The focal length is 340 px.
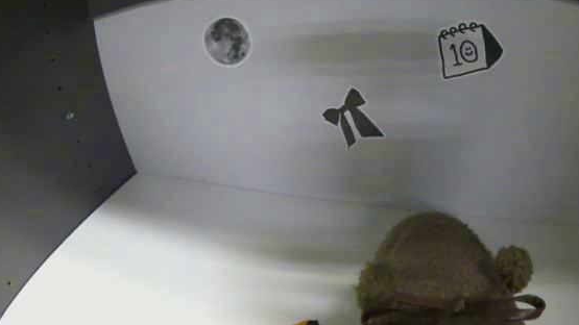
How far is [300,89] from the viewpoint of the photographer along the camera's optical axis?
23.9 cm

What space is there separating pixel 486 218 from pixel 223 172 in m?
0.242

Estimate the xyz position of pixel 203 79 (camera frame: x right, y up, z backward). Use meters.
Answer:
(-0.074, 0.078, -0.265)

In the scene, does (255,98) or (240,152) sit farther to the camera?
(240,152)

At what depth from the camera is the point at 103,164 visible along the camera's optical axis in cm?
32.3

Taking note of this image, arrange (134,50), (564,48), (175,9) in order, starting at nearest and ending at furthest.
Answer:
(564,48) < (175,9) < (134,50)

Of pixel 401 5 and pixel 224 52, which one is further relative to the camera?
pixel 224 52

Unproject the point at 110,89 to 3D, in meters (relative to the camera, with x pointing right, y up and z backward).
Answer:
(-0.198, 0.089, -0.314)

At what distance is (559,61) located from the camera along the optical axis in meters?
0.155

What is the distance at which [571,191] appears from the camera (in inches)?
7.65

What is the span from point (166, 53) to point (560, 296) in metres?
0.381

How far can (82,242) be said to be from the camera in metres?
0.275

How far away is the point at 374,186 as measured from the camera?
0.263m

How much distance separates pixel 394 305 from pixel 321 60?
18.1 cm

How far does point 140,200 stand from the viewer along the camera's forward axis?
0.327 meters

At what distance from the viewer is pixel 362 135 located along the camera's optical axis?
242 millimetres

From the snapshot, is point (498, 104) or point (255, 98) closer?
point (498, 104)

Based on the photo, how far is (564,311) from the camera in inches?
5.65

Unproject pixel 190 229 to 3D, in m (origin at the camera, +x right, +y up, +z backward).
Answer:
(-0.089, -0.065, -0.280)

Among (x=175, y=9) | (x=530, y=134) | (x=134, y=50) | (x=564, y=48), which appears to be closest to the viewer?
(x=564, y=48)

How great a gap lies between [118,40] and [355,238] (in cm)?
30.4

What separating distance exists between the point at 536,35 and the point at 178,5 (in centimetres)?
26.6

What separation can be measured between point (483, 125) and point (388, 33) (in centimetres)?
9.7
